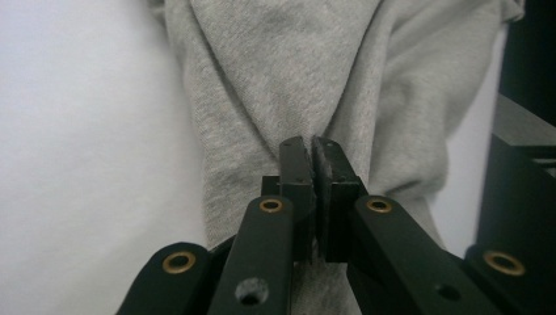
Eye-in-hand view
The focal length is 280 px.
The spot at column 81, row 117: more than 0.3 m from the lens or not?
No.
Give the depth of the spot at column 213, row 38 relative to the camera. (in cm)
~14.2 cm.
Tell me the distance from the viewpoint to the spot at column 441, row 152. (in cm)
~15.2 cm.
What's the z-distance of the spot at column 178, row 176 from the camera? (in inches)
~5.1 in.
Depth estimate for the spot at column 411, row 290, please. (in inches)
~2.0 in.
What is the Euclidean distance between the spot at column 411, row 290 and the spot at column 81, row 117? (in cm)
~15.1 cm.
